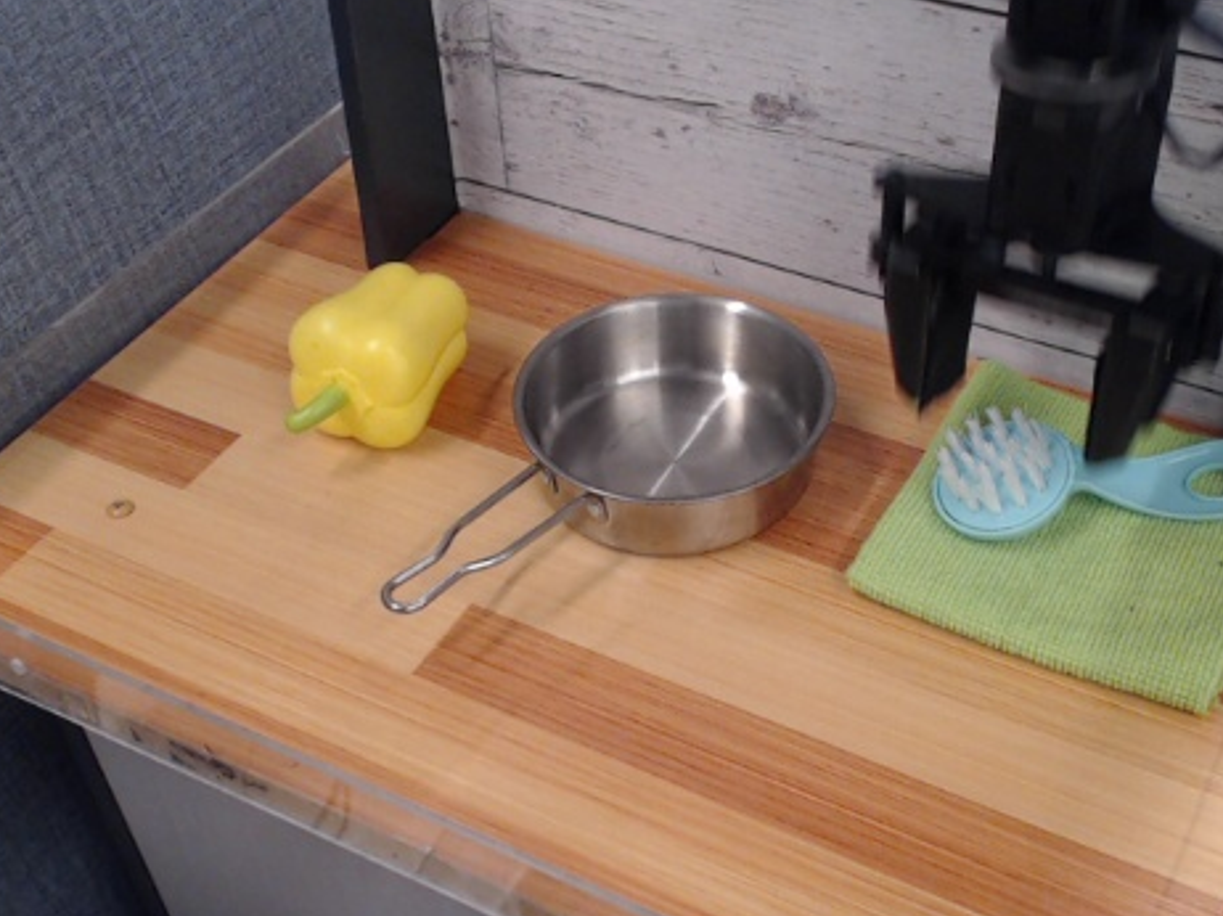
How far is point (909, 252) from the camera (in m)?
0.436
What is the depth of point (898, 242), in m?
0.438
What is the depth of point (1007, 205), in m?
0.412
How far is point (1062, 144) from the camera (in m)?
0.393
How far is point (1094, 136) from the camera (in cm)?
38.7
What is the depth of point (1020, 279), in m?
0.431
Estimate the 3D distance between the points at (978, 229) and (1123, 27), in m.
0.086
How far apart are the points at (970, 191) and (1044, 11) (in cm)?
6.0
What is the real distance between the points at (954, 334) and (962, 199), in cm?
5.0
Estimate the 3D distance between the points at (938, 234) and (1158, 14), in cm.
8.6
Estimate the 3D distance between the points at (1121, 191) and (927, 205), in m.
0.055
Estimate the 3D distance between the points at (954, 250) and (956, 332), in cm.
3.1
